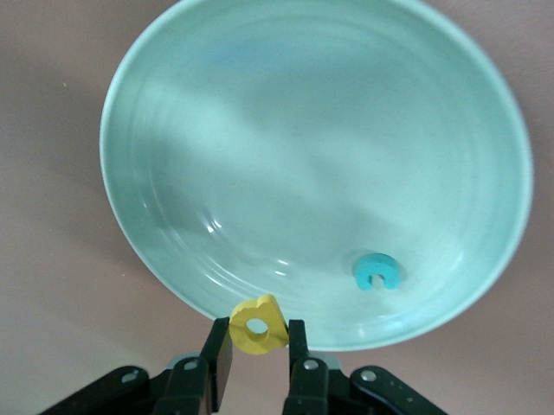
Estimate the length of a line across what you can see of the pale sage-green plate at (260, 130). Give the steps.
True span ≈ 19.0 cm
Edges: (102, 175), (531, 175)
Apparent span = 531 - 102 = 429 px
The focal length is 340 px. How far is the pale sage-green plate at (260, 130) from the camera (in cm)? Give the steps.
Depth = focal length * true span / apparent span = 340 * 19.0 / 429 = 15.1 cm
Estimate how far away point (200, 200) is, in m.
0.191
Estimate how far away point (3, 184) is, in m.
0.226
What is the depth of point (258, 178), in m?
0.178
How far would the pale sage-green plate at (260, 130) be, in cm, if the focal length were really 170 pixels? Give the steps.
Depth = focal length * true span / apparent span = 170 * 19.0 / 429 = 7.5 cm
